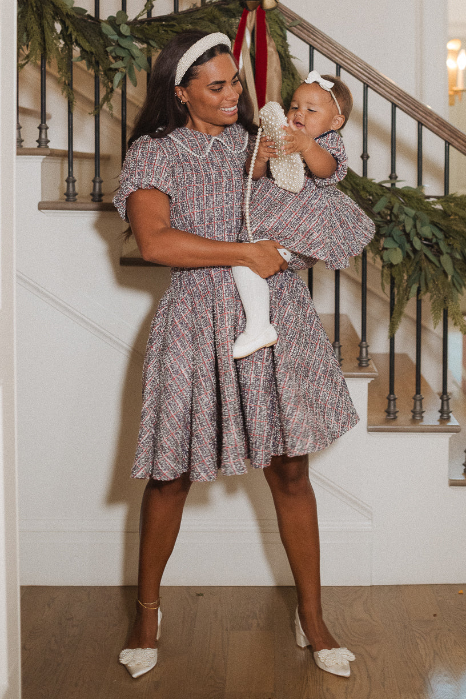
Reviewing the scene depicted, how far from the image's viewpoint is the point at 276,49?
2025mm

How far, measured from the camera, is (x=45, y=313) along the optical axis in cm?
219

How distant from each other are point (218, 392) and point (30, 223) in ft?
2.79

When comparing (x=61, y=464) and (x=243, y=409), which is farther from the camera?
(x=61, y=464)

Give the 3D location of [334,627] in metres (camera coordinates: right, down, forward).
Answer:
(0.29, 0.80, 2.01)

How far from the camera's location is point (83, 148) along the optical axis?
10.8 ft

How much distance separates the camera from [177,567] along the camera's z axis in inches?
90.0

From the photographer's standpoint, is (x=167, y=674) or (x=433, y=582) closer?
(x=167, y=674)

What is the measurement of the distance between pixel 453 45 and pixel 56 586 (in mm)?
5051

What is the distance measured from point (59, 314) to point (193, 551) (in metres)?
0.87

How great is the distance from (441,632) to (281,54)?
1.71 metres

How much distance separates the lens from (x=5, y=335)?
109 centimetres

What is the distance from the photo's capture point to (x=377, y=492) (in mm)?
2244

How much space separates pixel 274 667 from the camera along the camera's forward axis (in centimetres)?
182

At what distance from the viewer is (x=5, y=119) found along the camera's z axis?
1.06 m

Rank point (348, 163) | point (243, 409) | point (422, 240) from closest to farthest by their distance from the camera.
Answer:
point (243, 409), point (422, 240), point (348, 163)

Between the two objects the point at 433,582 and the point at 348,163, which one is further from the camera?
the point at 348,163

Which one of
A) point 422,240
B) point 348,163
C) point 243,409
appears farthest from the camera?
point 348,163

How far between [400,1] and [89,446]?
2.41 metres

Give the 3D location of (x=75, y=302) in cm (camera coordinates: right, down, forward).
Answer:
(-49, -15, 217)

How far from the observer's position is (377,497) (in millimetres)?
2244

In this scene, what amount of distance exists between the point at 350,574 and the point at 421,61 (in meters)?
2.27

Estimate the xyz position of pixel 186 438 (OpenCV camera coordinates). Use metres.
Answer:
(-0.11, 0.22, 1.74)
